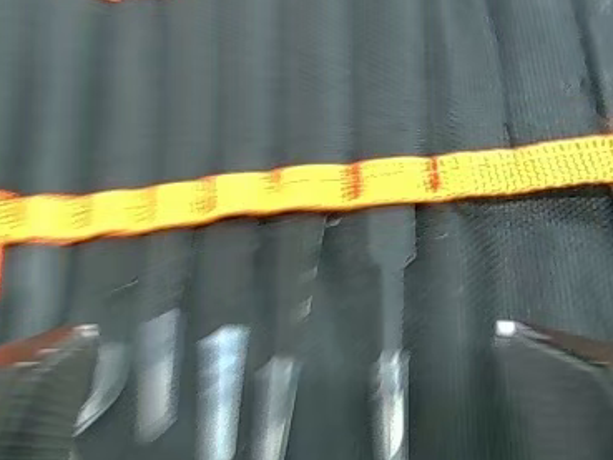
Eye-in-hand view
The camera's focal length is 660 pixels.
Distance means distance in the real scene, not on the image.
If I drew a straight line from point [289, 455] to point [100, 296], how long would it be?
2.1 inches
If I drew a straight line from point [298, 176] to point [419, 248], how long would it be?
1.2 inches
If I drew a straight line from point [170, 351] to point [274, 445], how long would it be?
1.1 inches
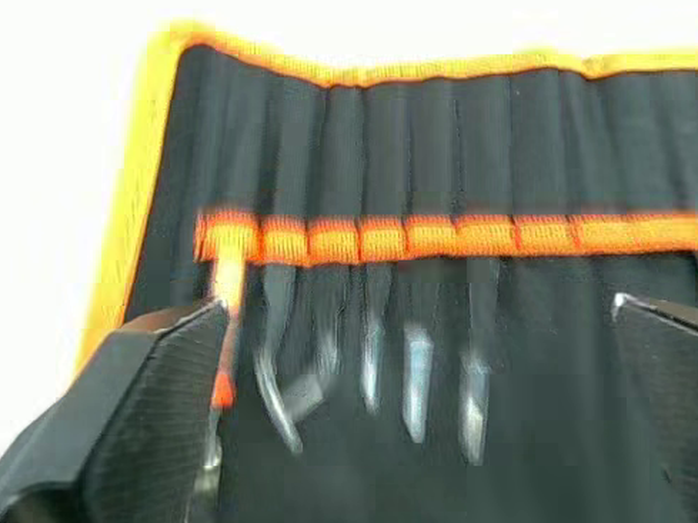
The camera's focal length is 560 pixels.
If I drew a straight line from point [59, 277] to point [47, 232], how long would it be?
0.8 inches
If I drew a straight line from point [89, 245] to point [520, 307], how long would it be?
5.4 inches
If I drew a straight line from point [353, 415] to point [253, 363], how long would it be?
1.2 inches
